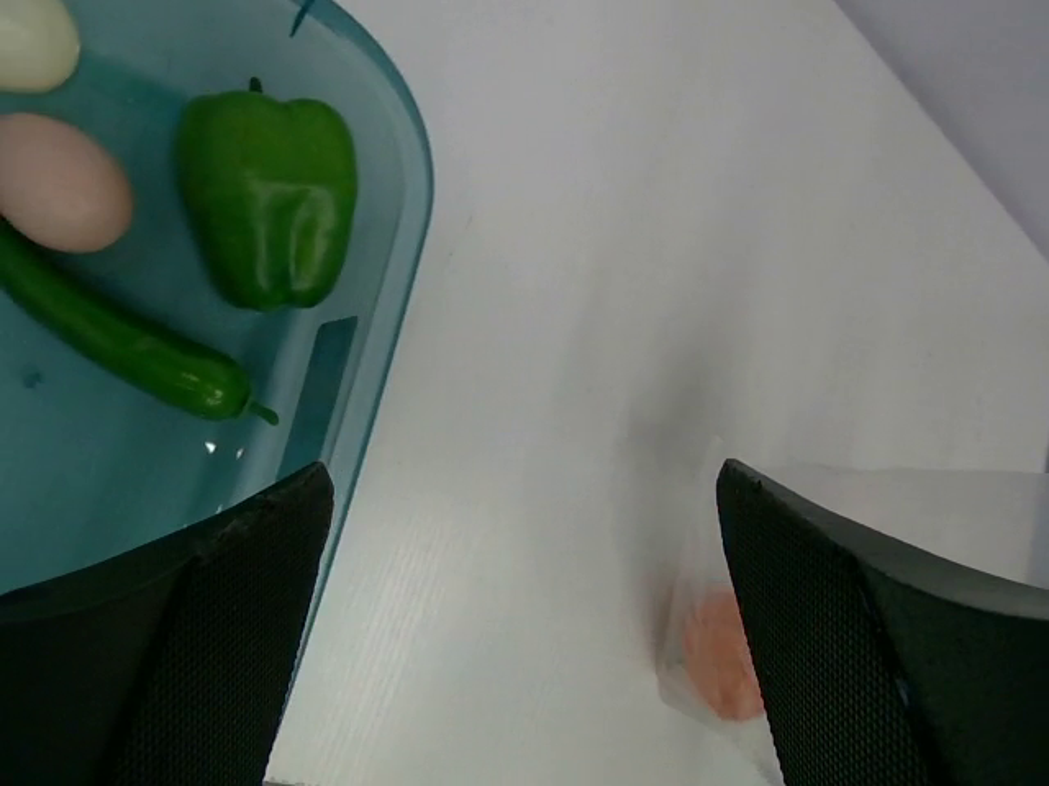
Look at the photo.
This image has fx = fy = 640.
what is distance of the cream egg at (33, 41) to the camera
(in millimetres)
251 millimetres

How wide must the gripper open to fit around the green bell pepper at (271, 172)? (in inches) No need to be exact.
3 inches

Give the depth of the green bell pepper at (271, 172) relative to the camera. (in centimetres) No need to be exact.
26 centimetres

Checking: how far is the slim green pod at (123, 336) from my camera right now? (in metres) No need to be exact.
0.27 metres

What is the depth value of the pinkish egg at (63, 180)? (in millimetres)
251 millimetres

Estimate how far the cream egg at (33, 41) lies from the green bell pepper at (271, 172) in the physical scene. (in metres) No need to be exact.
0.10 metres

